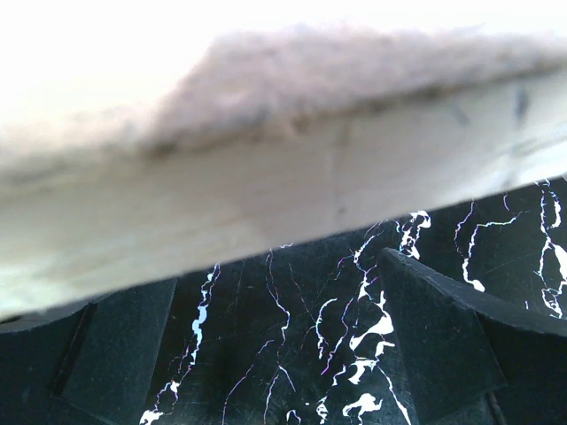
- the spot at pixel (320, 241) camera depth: 258 mm
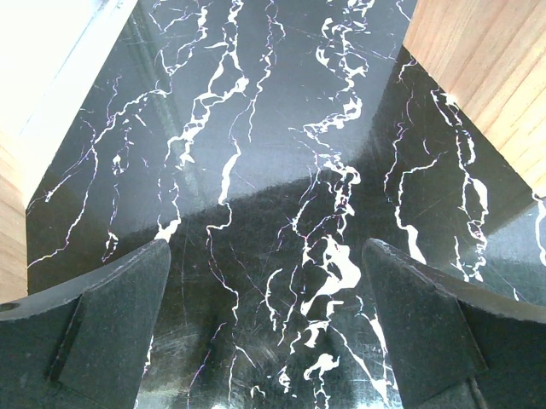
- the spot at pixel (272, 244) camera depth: 235 mm
